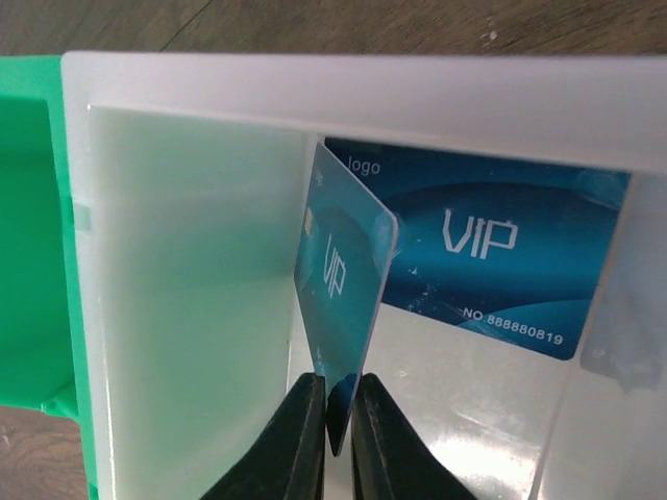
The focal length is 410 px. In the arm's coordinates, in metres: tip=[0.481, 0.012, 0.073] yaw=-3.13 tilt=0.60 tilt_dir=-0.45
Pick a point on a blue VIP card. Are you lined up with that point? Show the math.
Blue VIP card: pixel (337, 309)
Spot straight below the gripper: (338, 396)
Gap right in the picture ≈ -0.003 m
Gap up in the picture ≈ 0.019 m
Picture right, in the arm's axes = (cos(yaw), sin(yaw)) = (cos(-3.13), sin(-3.13)) = (-1.000, -0.012)
Picture up, in the arm's axes = (-sin(yaw), cos(yaw)) = (0.012, -1.000)
Move = gap right · picture right + gap up · picture up = -0.003 · (-1.000, -0.012) + 0.019 · (0.012, -1.000) = (0.003, -0.019) m
Target = tip + move = (0.481, 0.012) + (0.003, -0.019) = (0.484, -0.007) m
Distance to move = √(0.003² + (-0.019)²) = 0.019 m
Lined up (within 0.02 m)? 0.019 < 0.02, so yes
